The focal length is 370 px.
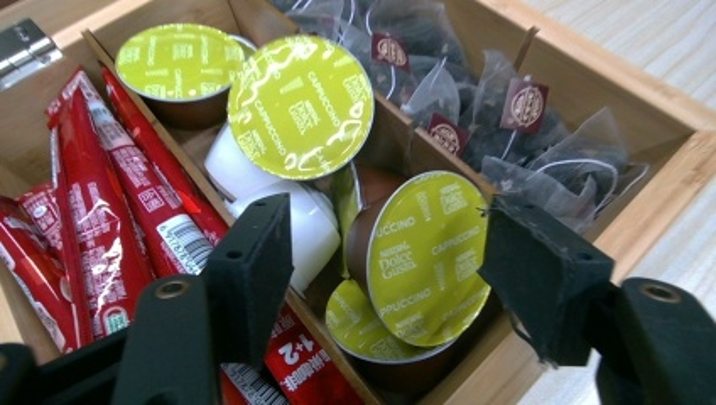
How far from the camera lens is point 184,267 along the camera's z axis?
11.9 centimetres

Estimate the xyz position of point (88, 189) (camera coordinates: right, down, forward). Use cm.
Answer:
(-9.1, -0.4, 12.3)

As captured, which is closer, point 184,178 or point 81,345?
point 81,345

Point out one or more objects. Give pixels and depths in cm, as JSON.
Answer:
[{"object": "ungrasped green-lidded capsule", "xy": [428, 253], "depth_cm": 10.9}]

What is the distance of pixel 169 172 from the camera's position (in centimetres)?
14.1

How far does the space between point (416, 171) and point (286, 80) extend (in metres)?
0.06

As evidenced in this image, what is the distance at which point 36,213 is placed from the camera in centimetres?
13.3

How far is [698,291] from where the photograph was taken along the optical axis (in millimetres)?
172

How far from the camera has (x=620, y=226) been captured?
0.11 meters

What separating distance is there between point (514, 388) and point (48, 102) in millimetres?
229

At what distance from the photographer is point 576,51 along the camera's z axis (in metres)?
0.14

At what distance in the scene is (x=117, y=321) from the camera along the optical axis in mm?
104

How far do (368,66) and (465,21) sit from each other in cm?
5.2

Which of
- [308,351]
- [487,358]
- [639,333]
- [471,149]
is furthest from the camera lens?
[471,149]

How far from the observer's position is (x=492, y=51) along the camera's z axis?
147mm

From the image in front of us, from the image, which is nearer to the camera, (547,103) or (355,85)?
(355,85)

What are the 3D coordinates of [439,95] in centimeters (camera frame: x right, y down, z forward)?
(3.5, -4.6, 15.6)
